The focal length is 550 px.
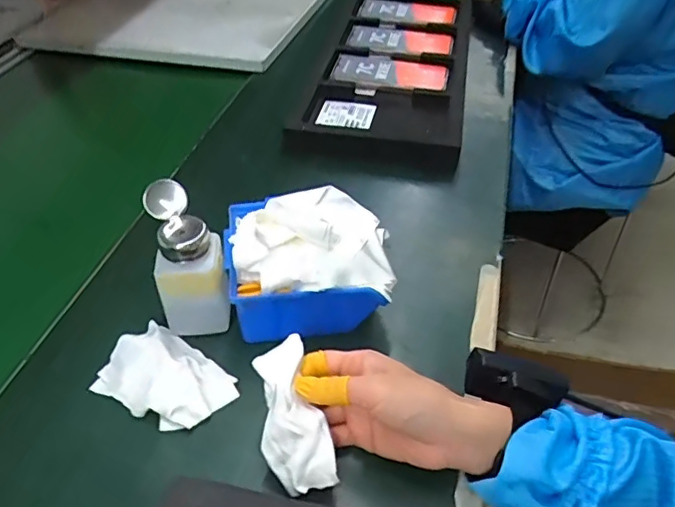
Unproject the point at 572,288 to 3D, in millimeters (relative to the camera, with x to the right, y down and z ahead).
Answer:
(577, 87, 1359)

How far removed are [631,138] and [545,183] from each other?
148 mm

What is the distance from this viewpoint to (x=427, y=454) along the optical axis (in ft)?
1.22

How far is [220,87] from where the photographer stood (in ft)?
2.72

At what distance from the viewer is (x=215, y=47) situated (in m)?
0.86

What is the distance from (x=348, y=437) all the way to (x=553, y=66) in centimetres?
64.8

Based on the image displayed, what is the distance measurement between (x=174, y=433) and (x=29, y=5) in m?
0.88

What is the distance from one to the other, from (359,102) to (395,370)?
456mm

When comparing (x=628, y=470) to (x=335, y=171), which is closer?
(x=628, y=470)

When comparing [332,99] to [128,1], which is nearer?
[332,99]

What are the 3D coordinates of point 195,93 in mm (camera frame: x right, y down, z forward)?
(-224, -251, 870)

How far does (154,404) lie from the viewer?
421 mm

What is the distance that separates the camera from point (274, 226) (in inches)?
17.64

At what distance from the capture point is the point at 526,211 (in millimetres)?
1015

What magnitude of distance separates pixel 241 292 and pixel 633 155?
30.19 inches

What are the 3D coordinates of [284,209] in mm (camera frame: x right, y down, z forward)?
(-47, -39, 491)

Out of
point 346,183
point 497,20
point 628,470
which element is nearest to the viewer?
point 628,470

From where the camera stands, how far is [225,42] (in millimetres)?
848

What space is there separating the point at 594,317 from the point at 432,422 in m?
1.16

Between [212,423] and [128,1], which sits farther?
[128,1]

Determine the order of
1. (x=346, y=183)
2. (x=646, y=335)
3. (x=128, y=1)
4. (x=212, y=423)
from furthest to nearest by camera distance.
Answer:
(x=646, y=335), (x=128, y=1), (x=346, y=183), (x=212, y=423)

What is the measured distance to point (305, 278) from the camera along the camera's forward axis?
0.44 m

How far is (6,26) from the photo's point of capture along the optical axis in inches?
38.05
